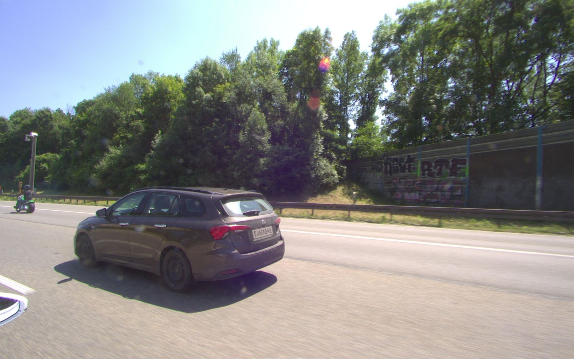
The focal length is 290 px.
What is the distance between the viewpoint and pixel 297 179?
25.1m

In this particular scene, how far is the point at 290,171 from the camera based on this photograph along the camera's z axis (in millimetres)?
28810

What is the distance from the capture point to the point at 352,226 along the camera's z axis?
1177 centimetres

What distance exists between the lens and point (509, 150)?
1671 centimetres

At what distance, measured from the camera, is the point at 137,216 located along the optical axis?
4.78m

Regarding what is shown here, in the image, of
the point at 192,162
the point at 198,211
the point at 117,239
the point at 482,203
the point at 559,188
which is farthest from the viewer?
the point at 192,162

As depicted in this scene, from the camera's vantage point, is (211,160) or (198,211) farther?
(211,160)

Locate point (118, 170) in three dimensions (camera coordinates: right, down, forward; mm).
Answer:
(-20791, -1772, 36180)

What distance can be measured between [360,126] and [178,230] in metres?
33.3

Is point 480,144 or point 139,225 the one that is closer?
point 139,225

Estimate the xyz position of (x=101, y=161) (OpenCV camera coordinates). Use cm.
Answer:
(-2361, -280, 3731)

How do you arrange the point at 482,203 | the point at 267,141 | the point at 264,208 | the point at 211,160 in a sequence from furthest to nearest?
the point at 211,160, the point at 267,141, the point at 482,203, the point at 264,208

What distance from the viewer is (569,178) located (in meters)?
14.1

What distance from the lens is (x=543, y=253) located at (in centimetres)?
699

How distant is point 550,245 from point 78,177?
50.2 meters

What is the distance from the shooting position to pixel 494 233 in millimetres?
10271

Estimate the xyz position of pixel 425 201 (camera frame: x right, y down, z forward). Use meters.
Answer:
(10.34, 1.17, 21.93)

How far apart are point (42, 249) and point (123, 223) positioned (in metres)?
3.84

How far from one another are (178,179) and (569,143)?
31.3 meters

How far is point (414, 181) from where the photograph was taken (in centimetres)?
2304

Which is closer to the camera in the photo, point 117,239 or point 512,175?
point 117,239

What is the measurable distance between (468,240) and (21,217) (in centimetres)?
1940

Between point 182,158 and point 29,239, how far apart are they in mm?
23526
